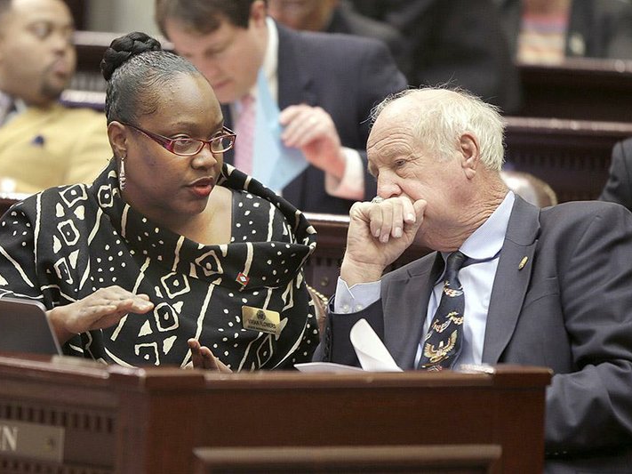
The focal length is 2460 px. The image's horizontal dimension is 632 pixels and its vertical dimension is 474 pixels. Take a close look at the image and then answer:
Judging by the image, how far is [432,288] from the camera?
5.15 m

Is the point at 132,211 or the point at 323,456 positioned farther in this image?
the point at 132,211

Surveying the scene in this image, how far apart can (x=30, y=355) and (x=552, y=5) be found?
12054 millimetres

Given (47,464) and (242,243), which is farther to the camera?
(242,243)

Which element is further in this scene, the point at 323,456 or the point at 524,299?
the point at 524,299

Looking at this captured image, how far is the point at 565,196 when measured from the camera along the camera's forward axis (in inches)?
362

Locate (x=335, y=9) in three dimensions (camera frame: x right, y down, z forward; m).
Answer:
(0.09, -1.04, 11.24)

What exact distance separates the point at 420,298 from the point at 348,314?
0.28m

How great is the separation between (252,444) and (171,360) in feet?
3.91

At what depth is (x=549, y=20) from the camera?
51.2 feet

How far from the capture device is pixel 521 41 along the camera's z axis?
1547cm

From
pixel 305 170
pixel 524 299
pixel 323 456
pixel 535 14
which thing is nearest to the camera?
pixel 323 456

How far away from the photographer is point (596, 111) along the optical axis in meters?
12.8

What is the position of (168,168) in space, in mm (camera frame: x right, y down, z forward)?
(-285, -132, 4749)

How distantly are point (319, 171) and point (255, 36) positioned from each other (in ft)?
1.66

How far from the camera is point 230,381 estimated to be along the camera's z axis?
345 cm

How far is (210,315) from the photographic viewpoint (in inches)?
188

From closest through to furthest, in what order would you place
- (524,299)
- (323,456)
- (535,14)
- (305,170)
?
(323,456)
(524,299)
(305,170)
(535,14)

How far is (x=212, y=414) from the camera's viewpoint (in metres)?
3.46

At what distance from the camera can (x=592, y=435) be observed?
438 cm

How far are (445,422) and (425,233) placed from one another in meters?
1.50

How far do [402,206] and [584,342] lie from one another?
58cm

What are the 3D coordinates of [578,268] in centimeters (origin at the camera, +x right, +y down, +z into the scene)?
(50, 6, 470)
